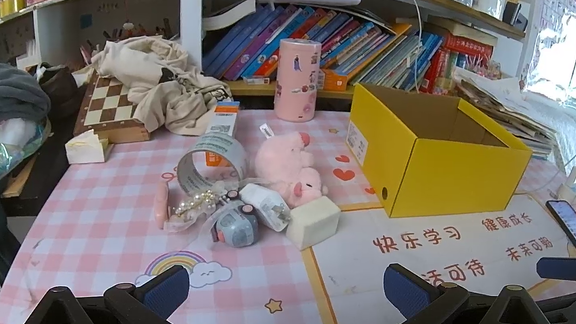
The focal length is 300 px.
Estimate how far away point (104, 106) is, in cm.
47.0
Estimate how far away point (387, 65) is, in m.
0.725
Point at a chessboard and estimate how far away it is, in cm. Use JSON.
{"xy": [106, 112], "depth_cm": 46.5}
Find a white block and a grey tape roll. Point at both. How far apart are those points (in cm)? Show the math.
White block: at (314, 221), depth ≈ 31.4 cm
Grey tape roll: at (220, 144), depth ≈ 34.1 cm
Difference in the image plane ≈ 13.6 cm
Depth difference = 34.1 − 31.4 = 2.7 cm
Distance = √(difference in the image plane² + depth difference²) = √(13.6² + 2.7²) = 13.9 cm
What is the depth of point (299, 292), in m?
0.285
